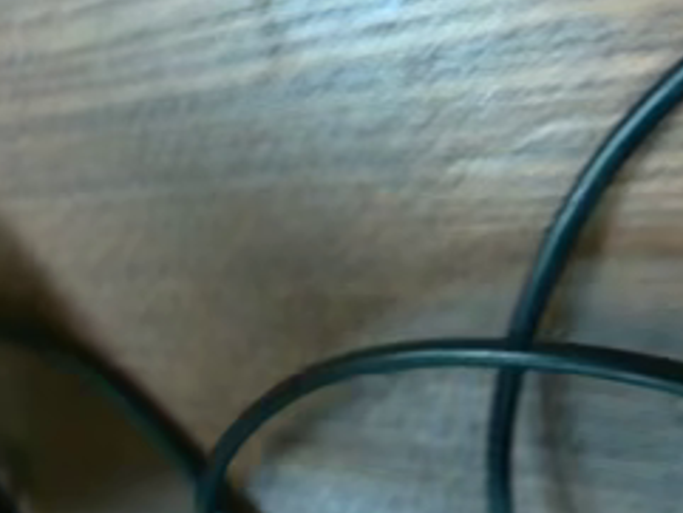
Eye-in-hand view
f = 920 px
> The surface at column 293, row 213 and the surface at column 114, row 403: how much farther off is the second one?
Roughly 41 millimetres
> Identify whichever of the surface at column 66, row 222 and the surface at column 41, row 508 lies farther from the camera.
The surface at column 41, row 508
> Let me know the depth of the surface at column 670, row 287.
Roughly 106 millimetres
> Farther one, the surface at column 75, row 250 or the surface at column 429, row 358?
The surface at column 75, row 250
